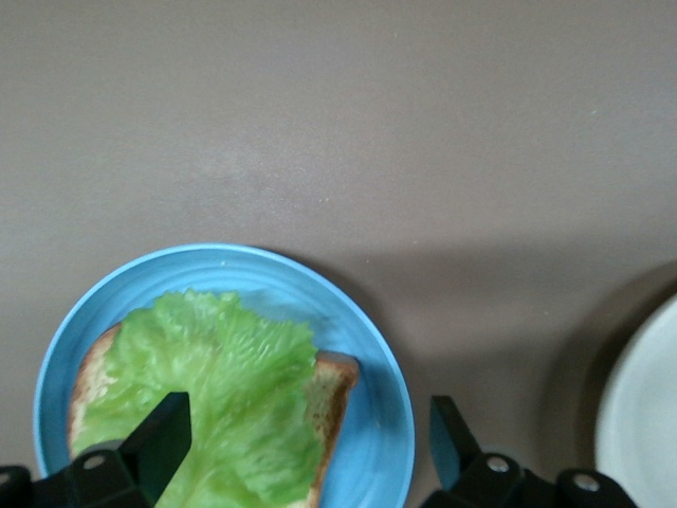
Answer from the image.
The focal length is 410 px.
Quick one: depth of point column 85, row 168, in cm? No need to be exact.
25cm
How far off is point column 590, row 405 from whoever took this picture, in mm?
228mm
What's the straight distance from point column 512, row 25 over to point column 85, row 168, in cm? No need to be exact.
26cm
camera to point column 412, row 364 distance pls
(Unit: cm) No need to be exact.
24cm
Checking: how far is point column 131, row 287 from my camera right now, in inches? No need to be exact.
9in
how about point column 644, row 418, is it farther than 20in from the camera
no
